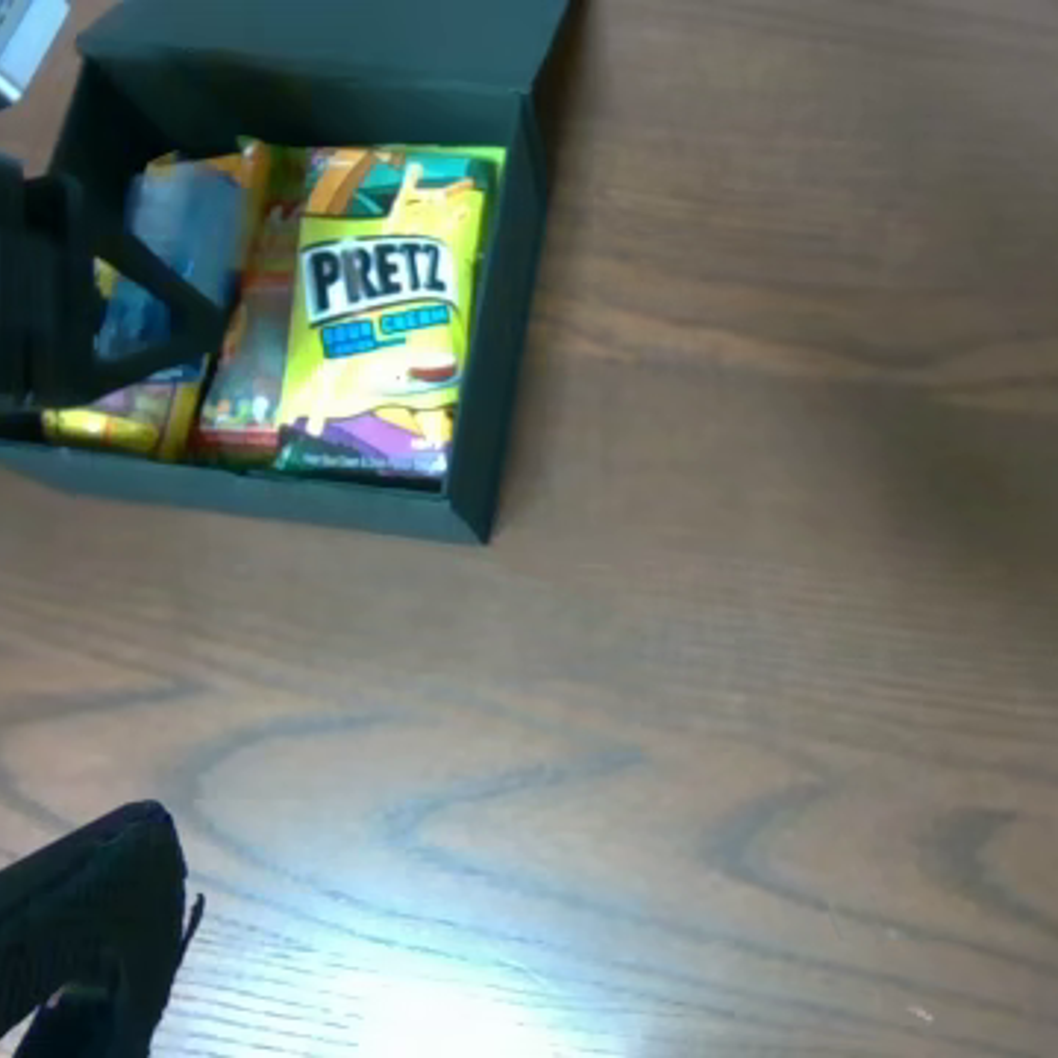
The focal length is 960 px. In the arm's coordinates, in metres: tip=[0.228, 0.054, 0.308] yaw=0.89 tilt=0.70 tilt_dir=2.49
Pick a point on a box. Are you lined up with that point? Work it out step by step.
Box: pixel (283, 72)
Where the gripper would land if it went straight down: (655, 814)
Gap right in the image ≈ -0.157 m
Gap up in the image ≈ 0.303 m
Image right, in the arm's axes = (cos(yaw), sin(yaw)) = (cos(0.89), sin(0.89)) = (0.629, 0.777)
Image up, in the arm's axes = (-sin(yaw), cos(yaw)) = (-0.777, 0.629)
Move = gap right * image right + gap up * image up = -0.157 * (0.629, 0.777) + 0.303 * (-0.777, 0.629) = (-0.334, 0.069) m
New position = tip + move = (0.228, 0.054) + (-0.334, 0.069) = (-0.106, 0.123) m
Length of the move = sqrt((-0.334)^2 + 0.069^2) = 0.341 m
Lined up (within 0.02 m)? 0.341 >= 0.02, so no
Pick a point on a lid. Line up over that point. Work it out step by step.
Lid: pixel (454, 48)
Where the gripper would land if it went straight down: (655, 814)
Gap right in the image ≈ -0.085 m
Gap up in the image ≈ 0.318 m
Image right, in the arm's axes = (cos(yaw), sin(yaw)) = (cos(0.89), sin(0.89)) = (0.629, 0.777)
Image up, in the arm's axes = (-sin(yaw), cos(yaw)) = (-0.777, 0.629)
Move = gap right * image right + gap up * image up = -0.085 * (0.629, 0.777) + 0.318 * (-0.777, 0.629) = (-0.301, 0.134) m
New position = tip + move = (0.228, 0.054) + (-0.301, 0.134) = (-0.073, 0.188) m
Length of the move = sqrt((-0.301)^2 + 0.134^2) = 0.329 m
Already lined up (within 0.02 m)? 0.329 >= 0.02, so no
